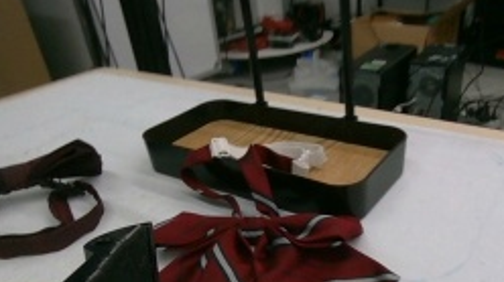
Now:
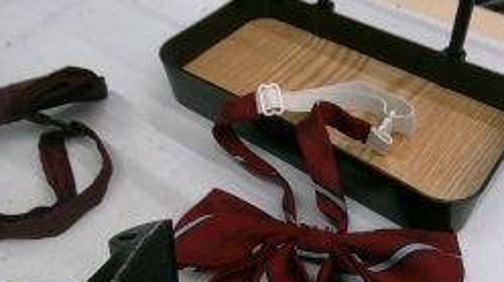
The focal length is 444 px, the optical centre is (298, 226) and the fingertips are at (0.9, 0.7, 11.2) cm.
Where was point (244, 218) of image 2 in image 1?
[202, 218]
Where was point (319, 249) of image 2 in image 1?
[257, 228]
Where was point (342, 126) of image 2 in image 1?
[272, 161]
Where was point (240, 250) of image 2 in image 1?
[198, 234]
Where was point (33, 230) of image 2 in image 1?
[40, 247]
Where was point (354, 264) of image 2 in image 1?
[281, 233]
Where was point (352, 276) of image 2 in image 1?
[280, 239]
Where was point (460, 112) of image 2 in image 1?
[359, 154]
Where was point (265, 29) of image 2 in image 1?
[221, 125]
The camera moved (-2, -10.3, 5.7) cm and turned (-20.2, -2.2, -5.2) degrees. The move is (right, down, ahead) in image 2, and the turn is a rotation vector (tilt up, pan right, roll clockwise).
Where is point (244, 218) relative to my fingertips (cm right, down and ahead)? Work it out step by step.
Match in image 1: (202, 218)
Lens distortion: small
Corrected for the turn = (202, 218) rotated by (20.2, 2.2, 5.2) degrees = (222, 46)
Parallax in y = 46 - 218 = -172 px
Pixels from centre = 46 - 226 = -180 px
Depth = (focal length * move down - pixels from centre * move ahead) / parallax = (444 * (-10.3) - (-180) * 5.7) / (-172) = (-4573.2 - (-1026)) / (-172) = -3547.2 / (-172) = 20.6 cm
Right of the camera = (x - centre x) * depth / focal length = (244 - 298) * 20.6 / 444 = -2.5 cm
Down from the camera = (y - centre y) * depth / focal length = (218 - 226) * 20.6 / 444 = -0.4 cm
From the fingertips = (right, down, depth) - fingertips = (-2.5, -0.4, 20.6) - (0.9, 0.7, 11.2) = (-3.4, -1.1, 9.4) cm
Is that point where the fingertips would close? no
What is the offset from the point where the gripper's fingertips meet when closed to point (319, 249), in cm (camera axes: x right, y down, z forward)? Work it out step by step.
Match in image 1: (257, 228)
Lens distortion: small
Corrected for the turn = (257, 228) rotated by (20.2, 2.2, 5.2) degrees = (280, 62)
Parallax in y = 62 - 249 = -187 px
Pixels from centre = 62 - 226 = -164 px
Depth = (focal length * move down - pixels from centre * move ahead) / parallax = (444 * (-10.3) - (-164) * 5.7) / (-187) = (-4573.2 - (-934.8)) / (-187) = -3638.4 / (-187) = 19.5 cm
Right of the camera = (x - centre x) * depth / focal length = (319 - 298) * 19.5 / 444 = 0.9 cm
Down from the camera = (y - centre y) * depth / focal length = (249 - 226) * 19.5 / 444 = 1.0 cm
From the fingertips = (right, down, depth) - fingertips = (0.9, 1.0, 19.5) - (0.9, 0.7, 11.2) = (0.0, 0.3, 8.3) cm
Is that point where the fingertips would close? no
